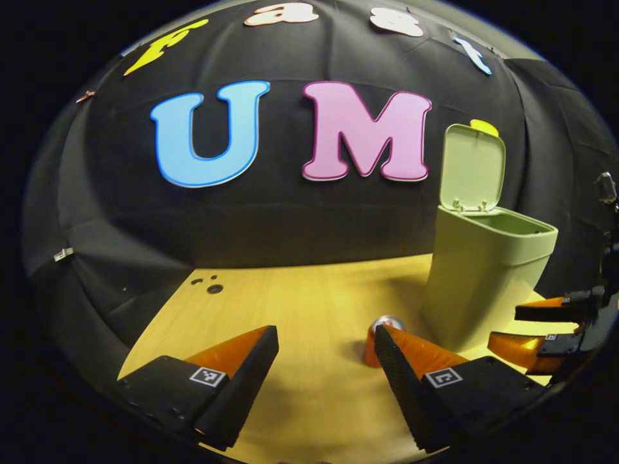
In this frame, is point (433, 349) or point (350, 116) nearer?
point (433, 349)

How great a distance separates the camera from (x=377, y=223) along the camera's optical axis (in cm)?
58.8

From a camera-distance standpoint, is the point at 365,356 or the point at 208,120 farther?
the point at 208,120

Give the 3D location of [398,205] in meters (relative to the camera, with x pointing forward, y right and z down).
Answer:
(0.554, 0.257, -0.088)

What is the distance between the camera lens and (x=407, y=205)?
1.798 ft

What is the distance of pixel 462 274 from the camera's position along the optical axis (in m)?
0.260

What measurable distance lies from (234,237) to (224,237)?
3.3cm

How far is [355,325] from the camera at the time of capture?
1.332 feet

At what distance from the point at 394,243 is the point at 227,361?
62.2 cm

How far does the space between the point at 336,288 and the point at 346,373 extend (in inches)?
11.54

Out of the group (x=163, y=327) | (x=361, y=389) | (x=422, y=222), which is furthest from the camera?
(x=422, y=222)

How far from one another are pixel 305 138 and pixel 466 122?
49.2cm

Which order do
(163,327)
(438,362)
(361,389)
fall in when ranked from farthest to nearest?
(163,327) → (361,389) → (438,362)

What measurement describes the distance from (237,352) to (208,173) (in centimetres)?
49.7

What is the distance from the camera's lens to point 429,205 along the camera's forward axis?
0.540 metres

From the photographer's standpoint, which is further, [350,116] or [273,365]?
[350,116]

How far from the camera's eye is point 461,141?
0.904 feet

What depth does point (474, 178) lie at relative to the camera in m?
0.307

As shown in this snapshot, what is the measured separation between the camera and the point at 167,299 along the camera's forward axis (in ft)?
1.847

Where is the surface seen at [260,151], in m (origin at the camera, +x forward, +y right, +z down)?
(0.466, -0.125, -0.227)

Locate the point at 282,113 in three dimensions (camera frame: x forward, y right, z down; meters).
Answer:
(0.426, -0.073, -0.329)

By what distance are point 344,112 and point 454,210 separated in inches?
14.39

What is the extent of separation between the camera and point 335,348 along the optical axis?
0.343 m
